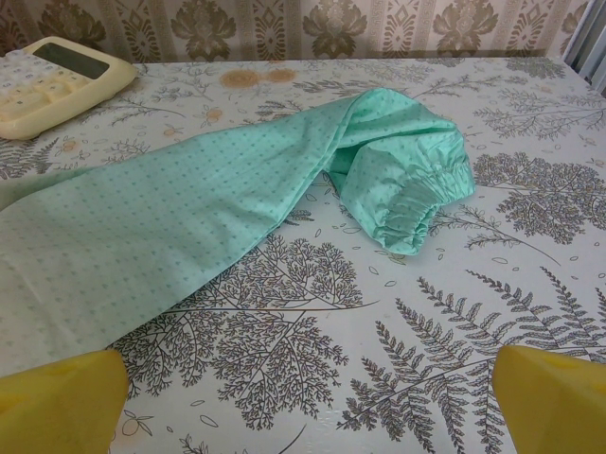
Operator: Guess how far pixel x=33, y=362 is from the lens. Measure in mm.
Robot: 135 mm
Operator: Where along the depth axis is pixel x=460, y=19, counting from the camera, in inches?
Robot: 15.5 in
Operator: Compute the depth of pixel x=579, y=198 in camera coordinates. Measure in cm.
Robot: 25.0 cm
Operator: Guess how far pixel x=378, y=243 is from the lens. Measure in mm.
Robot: 225 mm
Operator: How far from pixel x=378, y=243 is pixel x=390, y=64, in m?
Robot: 0.244 m
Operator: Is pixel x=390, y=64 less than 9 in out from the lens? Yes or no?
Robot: no
